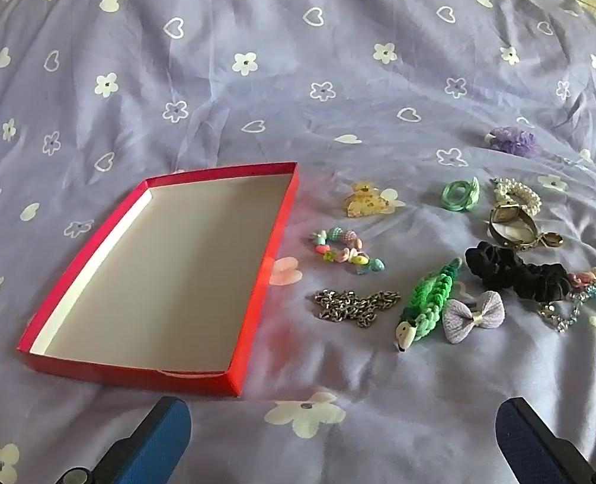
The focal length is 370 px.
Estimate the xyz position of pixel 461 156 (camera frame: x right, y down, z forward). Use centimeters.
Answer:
(21.5, -12.2, 45.1)

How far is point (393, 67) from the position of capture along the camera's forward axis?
0.592 metres

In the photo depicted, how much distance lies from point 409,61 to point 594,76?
0.431 m

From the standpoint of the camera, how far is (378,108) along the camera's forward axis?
56.9 centimetres

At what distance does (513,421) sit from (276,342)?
180 millimetres

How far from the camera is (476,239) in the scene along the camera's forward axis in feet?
1.052

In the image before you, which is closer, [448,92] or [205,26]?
[205,26]

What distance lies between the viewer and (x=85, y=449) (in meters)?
0.172

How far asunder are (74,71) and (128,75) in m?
0.108

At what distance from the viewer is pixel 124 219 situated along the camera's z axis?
1.344 feet

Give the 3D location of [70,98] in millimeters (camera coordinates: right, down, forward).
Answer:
(-398, -261, 513)

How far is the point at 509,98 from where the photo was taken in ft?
1.900

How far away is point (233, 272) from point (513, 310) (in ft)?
0.761

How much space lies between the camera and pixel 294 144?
1.606ft

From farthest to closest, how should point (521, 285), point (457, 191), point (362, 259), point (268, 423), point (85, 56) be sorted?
point (85, 56) → point (457, 191) → point (362, 259) → point (521, 285) → point (268, 423)

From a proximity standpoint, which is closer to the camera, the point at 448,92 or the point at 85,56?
the point at 85,56

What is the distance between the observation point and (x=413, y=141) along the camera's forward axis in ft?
1.606

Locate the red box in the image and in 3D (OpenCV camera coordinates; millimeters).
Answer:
[265, 274], at (-25, 25, 283)
